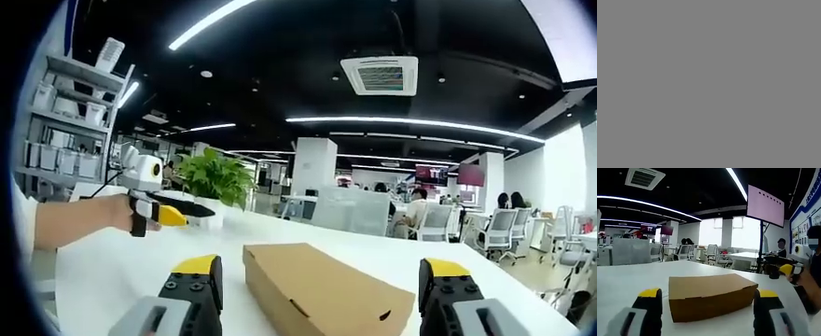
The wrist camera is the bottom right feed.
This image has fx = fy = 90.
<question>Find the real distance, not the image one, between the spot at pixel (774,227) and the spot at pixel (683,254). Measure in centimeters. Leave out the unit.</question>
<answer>439.1</answer>
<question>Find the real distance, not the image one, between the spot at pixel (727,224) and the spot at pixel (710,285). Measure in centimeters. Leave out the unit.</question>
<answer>528.3</answer>
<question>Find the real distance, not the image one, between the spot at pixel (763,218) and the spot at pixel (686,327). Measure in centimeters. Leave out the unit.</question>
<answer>103.5</answer>
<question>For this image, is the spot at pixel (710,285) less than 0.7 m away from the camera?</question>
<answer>yes</answer>
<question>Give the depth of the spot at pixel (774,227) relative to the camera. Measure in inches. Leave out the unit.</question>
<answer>145.3</answer>
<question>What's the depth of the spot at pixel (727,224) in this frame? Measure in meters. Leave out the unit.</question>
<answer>5.167</answer>
